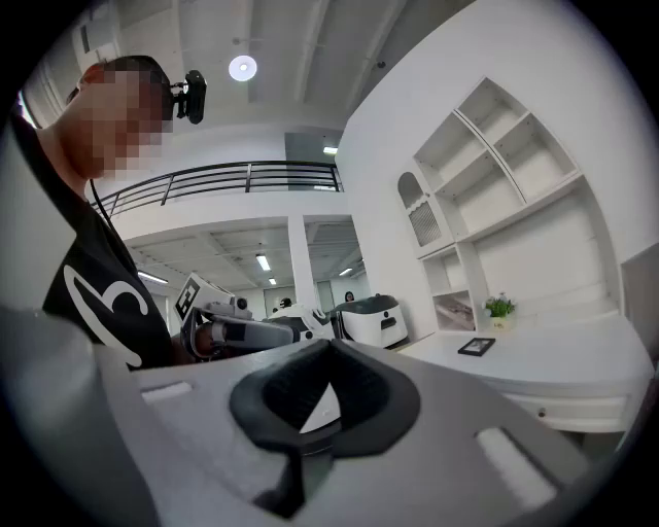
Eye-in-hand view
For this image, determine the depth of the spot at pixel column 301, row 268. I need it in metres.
roughly 1.90 metres

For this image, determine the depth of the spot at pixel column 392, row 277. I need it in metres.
roughly 1.64 metres

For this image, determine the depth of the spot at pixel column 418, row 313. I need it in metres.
roughly 1.31 metres

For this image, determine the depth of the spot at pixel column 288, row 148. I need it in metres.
roughly 3.22 metres

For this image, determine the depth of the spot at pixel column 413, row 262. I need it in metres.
roughly 1.35 metres

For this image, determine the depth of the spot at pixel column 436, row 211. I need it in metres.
roughly 0.81 metres

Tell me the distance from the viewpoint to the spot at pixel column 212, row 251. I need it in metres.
roughly 2.68 metres

